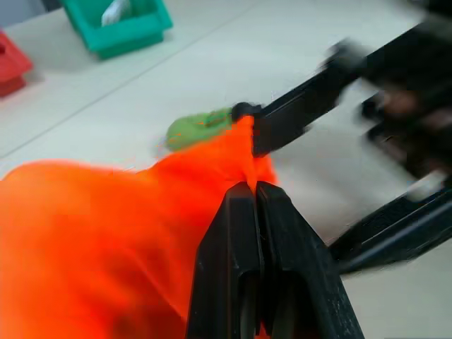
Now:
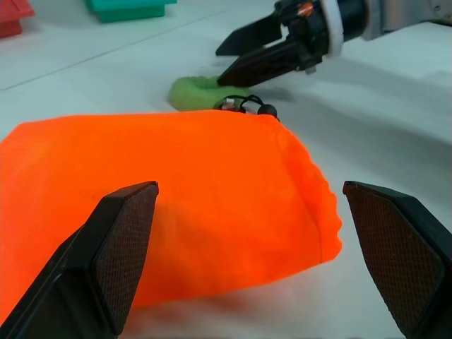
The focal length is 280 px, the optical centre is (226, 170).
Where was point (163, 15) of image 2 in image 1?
[162, 40]
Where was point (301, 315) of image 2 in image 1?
out of view
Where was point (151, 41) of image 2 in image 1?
[150, 73]
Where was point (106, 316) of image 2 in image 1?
on the gripper
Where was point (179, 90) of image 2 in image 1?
[177, 133]
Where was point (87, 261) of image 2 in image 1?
on the gripper
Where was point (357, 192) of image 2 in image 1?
on the gripper
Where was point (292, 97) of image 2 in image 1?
hidden
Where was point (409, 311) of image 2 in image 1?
on the gripper
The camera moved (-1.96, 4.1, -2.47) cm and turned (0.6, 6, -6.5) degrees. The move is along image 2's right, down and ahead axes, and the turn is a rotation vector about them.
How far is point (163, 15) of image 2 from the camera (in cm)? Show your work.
Match in image 1: (162, 40)
Lens distortion: small
With the camera's turn undone = (162, 40) rotated by (-0.6, -6, 6.5) degrees = (146, 32)
Parallax in x = 146 - 163 = -17 px
Pixels from centre = 146 - 226 = -80 px
Depth = (focal length * move right - pixels from centre * move ahead) / parallax = (280 * (-1.96) - (-80) * (-2.47)) / (-17) = (-548.8 - 197.6) / (-17) = -746.4 / (-17) = 43.9 cm
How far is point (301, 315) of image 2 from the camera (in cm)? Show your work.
Match in image 1: out of view, so can't triangulate
Depth ~ 13.8 cm
